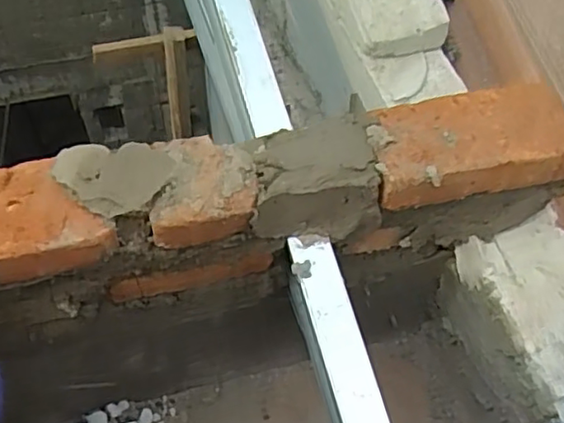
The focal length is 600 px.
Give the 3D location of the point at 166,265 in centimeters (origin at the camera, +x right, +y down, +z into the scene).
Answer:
(-9.4, 4.4, 48.5)

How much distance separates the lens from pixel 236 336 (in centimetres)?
58.3

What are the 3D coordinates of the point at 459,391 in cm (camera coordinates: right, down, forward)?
(18.6, 18.8, 63.7)

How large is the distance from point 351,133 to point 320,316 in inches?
6.05

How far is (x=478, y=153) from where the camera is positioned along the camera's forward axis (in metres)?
0.504

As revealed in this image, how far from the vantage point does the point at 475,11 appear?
1104 millimetres

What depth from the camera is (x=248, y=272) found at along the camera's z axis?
1.746ft

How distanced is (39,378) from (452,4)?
3.045 ft

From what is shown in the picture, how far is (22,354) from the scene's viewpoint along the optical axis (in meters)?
0.508

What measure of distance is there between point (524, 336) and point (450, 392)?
16.2 cm

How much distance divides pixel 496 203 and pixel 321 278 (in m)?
0.178

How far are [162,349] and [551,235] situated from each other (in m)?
0.375

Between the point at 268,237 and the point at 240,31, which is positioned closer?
the point at 268,237

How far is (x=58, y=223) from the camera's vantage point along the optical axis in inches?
17.61

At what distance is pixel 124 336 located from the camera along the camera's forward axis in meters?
0.530

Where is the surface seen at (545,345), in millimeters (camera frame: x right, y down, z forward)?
(213, 109, 498)

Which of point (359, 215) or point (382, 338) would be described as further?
point (382, 338)

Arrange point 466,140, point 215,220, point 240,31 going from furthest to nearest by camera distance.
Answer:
point 240,31 > point 466,140 > point 215,220

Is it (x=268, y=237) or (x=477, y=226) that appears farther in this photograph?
(x=477, y=226)

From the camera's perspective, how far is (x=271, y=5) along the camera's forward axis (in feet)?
3.456

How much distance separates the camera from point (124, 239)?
461mm

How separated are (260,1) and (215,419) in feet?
2.511

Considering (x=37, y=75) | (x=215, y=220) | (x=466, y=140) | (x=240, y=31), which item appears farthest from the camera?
(x=37, y=75)
